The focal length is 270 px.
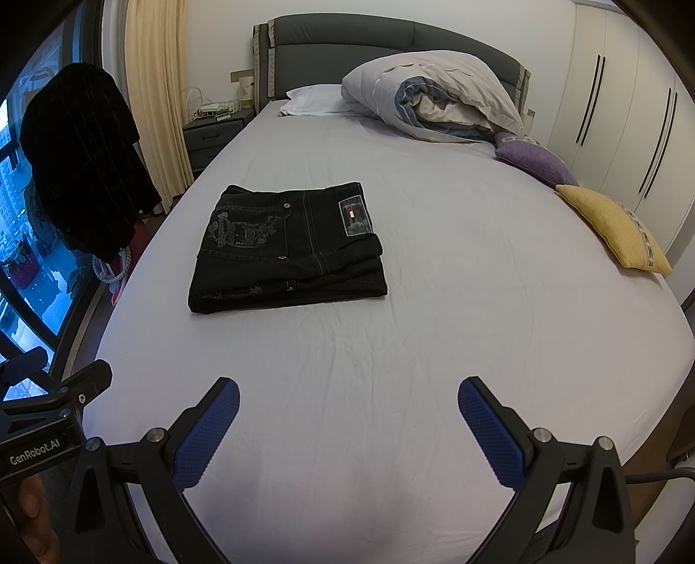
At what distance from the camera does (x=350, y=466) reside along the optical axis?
191mm

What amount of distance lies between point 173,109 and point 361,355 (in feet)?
6.391

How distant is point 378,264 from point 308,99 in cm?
133.9

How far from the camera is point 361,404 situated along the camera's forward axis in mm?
232

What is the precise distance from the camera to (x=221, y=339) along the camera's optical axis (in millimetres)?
260

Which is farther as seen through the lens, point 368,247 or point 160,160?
point 160,160

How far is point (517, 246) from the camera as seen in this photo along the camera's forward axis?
444 mm

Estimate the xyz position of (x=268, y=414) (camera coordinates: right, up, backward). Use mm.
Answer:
(-73, -104, -215)

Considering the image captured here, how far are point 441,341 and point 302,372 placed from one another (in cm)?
15.6

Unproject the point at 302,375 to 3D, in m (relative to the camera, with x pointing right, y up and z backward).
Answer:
(-0.045, -0.073, -0.245)

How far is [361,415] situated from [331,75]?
1.851 m

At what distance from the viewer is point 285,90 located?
4.294 feet

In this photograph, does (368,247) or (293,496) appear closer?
(293,496)

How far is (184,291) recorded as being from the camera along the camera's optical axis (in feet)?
0.990

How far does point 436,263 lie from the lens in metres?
0.382

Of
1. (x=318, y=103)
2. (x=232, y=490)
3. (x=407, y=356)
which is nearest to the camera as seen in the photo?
(x=232, y=490)

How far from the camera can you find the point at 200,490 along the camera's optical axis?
15.5cm

